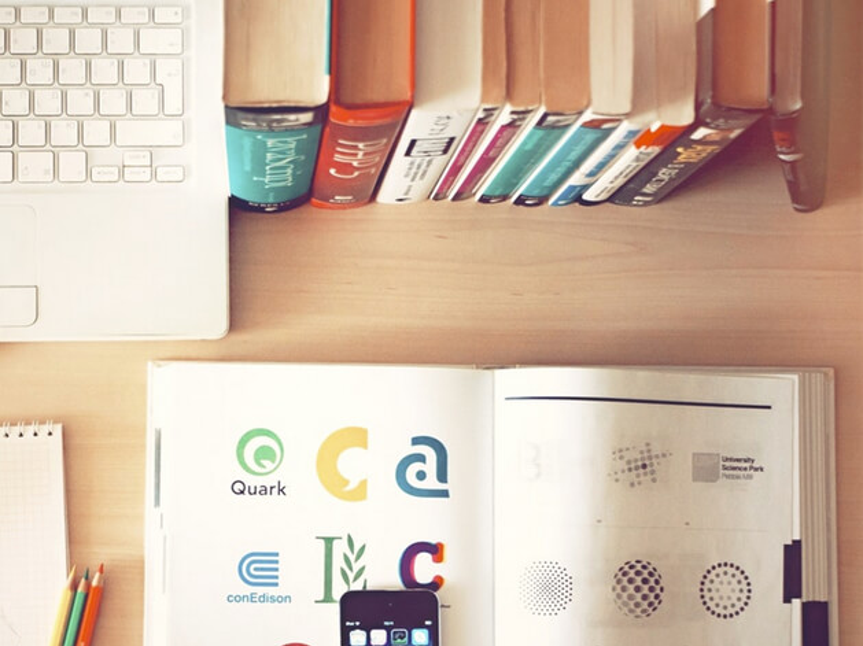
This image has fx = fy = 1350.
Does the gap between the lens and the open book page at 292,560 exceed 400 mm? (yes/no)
Yes.
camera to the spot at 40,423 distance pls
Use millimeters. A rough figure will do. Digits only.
806
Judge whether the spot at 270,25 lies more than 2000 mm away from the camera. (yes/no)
No.
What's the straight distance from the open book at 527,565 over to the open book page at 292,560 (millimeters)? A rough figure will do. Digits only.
137
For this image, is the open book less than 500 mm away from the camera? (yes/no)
No.
